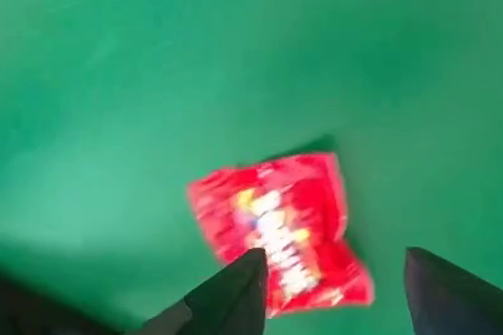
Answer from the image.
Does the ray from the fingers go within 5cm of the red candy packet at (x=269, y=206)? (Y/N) Y
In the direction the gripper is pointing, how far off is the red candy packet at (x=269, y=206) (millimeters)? 76mm
